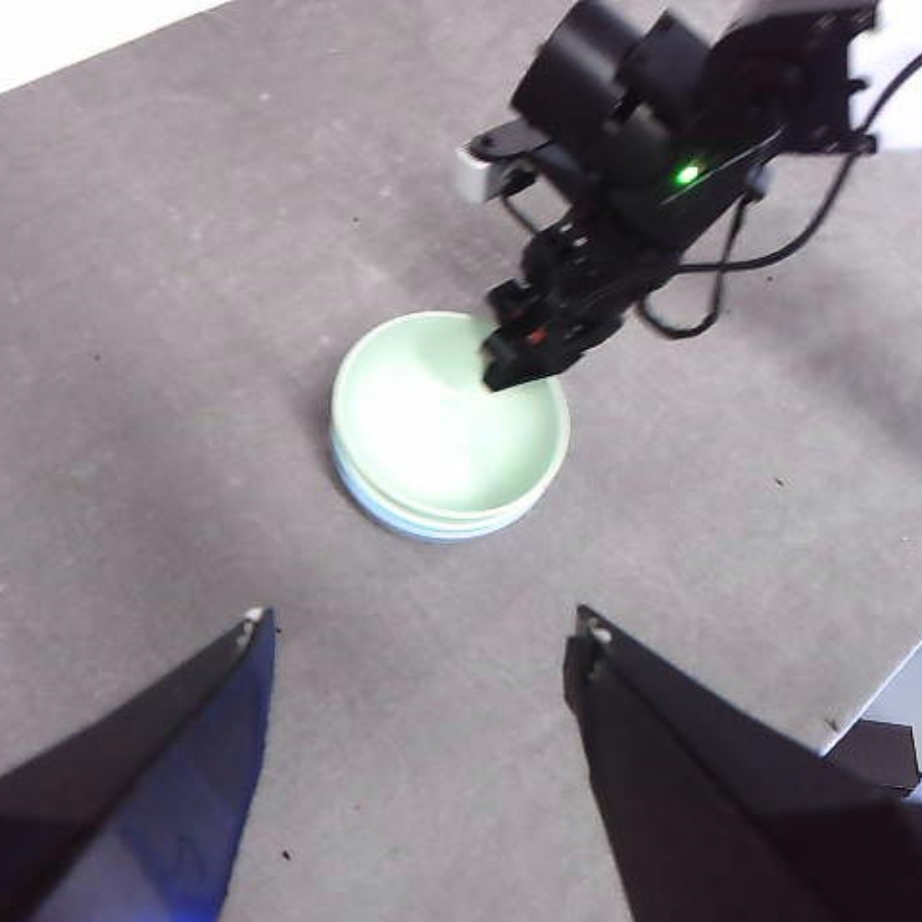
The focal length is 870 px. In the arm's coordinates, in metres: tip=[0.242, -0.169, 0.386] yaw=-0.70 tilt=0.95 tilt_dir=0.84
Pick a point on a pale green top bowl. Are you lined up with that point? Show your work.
Pale green top bowl: pixel (454, 450)
Spot straight below the gripper: below the image
Gap right in the image ≈ 0.034 m
Gap up in the image ≈ 0.270 m
Image right, in the arm's axes = (cos(yaw), sin(yaw)) = (cos(-0.70), sin(-0.70)) = (0.765, -0.644)
Image up, in the arm's axes = (-sin(yaw), cos(yaw)) = (0.644, 0.765)
Move = gap right × image right + gap up × image up = 0.034 × (0.765, -0.644) + 0.270 × (0.644, 0.765) = (0.200, 0.185) m
Goal = tip + move = (0.242, -0.169) + (0.200, 0.185) = (0.442, 0.016) m
Length of the move = √(0.200² + 0.185²) = 0.272 m
Lined up (within 0.02 m)? 0.272 ≥ 0.02, so no
